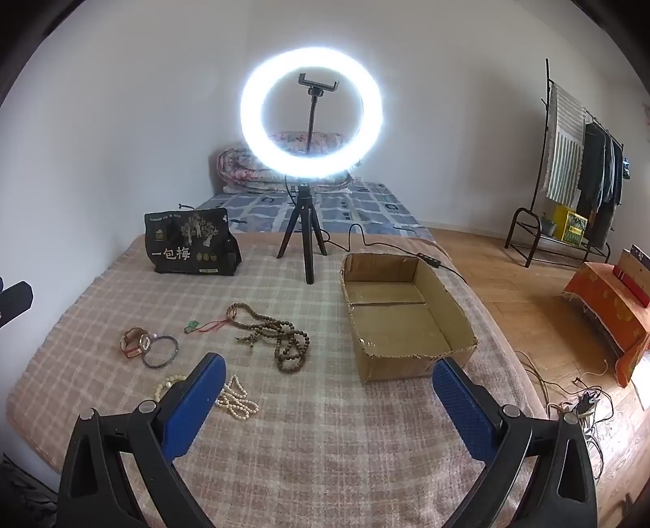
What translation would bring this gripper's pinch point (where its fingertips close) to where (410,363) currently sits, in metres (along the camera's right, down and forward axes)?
(0.099, 0.062, 0.151)

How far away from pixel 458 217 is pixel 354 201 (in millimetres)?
1143

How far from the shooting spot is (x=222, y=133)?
3.827ft

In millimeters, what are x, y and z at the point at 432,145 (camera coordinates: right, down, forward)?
(764, -988, 1496)

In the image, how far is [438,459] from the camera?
21.3 cm

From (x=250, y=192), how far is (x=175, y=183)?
0.45 metres

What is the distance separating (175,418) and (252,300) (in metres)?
0.40

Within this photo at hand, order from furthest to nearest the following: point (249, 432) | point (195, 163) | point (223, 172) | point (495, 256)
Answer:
point (495, 256) > point (223, 172) > point (195, 163) > point (249, 432)

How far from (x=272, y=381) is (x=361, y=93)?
493 mm

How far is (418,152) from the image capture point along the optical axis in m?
1.54

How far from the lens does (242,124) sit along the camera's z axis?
0.36m

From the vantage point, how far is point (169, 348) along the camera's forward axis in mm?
335

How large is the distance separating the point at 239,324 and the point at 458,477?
388 mm

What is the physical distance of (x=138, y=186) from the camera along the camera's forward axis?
61.1 centimetres

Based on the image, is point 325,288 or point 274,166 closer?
point 274,166

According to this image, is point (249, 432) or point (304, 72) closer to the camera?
point (249, 432)

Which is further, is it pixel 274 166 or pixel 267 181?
pixel 267 181

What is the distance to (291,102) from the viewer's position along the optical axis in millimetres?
1339

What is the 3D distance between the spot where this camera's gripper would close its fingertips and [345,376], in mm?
216

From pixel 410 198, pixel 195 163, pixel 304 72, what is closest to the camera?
pixel 304 72

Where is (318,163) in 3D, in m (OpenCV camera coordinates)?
(-0.016, -0.227, 0.439)

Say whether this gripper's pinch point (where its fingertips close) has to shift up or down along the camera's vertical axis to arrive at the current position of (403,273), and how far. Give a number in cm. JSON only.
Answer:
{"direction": "up", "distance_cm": 5.5}

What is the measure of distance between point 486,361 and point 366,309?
233 mm

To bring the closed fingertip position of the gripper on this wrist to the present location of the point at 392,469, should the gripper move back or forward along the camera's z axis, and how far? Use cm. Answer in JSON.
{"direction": "forward", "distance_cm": 8.1}

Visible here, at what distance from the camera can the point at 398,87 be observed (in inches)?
50.16

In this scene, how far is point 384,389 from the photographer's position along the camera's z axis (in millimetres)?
307

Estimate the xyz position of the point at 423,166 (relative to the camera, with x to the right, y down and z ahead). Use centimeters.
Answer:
(70.2, -84.6, 159.5)
